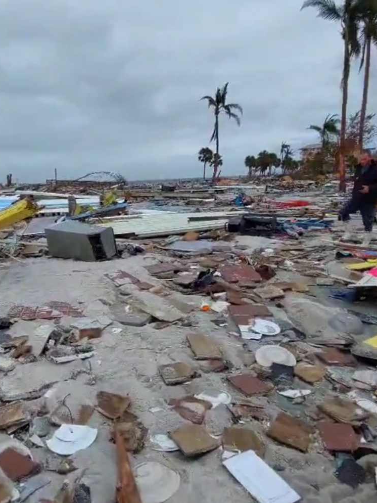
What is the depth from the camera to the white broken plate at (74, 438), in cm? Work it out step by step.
Edge pixels: (47, 439), (93, 442)
True size across the view ≈ 26.5 cm
Apparent size = √((93 − 47)² + (442 − 439)²) = 46 px
Focal length ≈ 410 px
Distance from the camera = focal length × true size / apparent size = 410 × 26.5 / 46 = 236.2 cm
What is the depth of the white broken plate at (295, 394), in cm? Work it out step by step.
Edge pixels: (278, 393), (310, 393)
True size across the view ≈ 22.4 cm
Apparent size = 310 − 278 = 32 px
Distance from the camera = focal length × true size / apparent size = 410 × 22.4 / 32 = 287.0 cm
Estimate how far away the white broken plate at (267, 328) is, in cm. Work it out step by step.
Edge pixels: (251, 324), (281, 330)
True size across the view ≈ 28.3 cm
Apparent size = √((281 − 251)² + (330 − 324)²) = 31 px
Distance from the camera = focal length × true size / apparent size = 410 × 28.3 / 31 = 374.3 cm
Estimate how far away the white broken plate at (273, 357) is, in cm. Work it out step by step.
Edge pixels: (254, 357), (294, 355)
True size across the view ≈ 32.6 cm
Apparent size = √((294 − 254)² + (357 − 355)²) = 40 px
Distance from the camera = focal length × true size / apparent size = 410 × 32.6 / 40 = 334.1 cm
